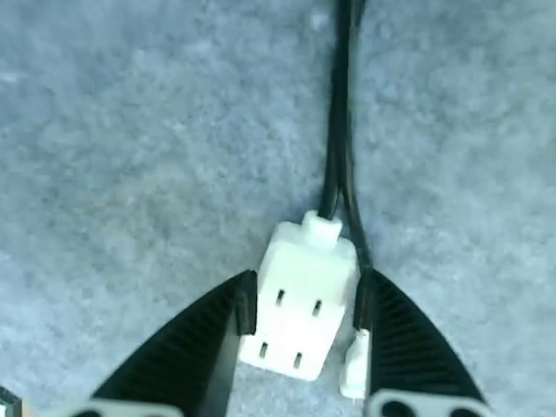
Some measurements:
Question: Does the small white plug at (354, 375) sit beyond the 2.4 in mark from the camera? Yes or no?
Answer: yes

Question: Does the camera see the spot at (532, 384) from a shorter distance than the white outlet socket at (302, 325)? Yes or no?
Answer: no

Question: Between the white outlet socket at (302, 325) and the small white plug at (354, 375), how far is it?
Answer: 4.1 cm

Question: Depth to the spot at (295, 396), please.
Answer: 17.5 cm

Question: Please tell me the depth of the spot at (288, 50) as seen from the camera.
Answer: 10.7 cm

